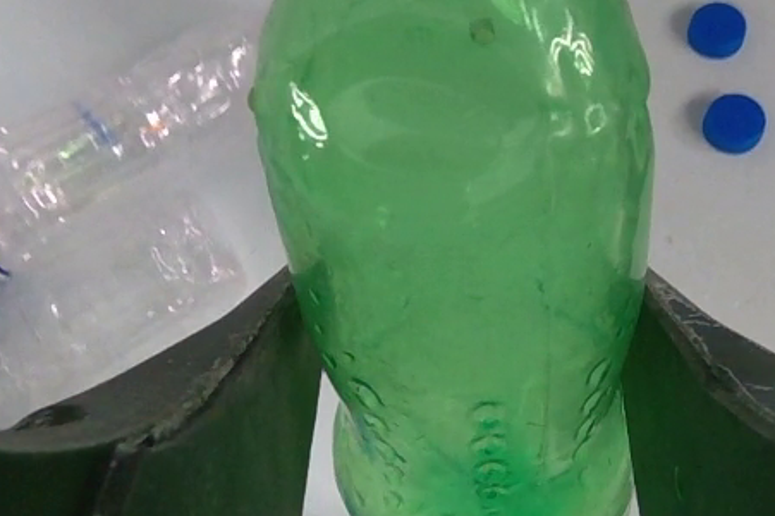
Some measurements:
Input: To lose sight of the blue cap at (732, 126) as quickly as possible by panning, which way should the camera go, right or left?
Output: left
Input: Should the operator aim the camera further right or left to frame the blue cap at (732, 126) in the middle?
Output: right
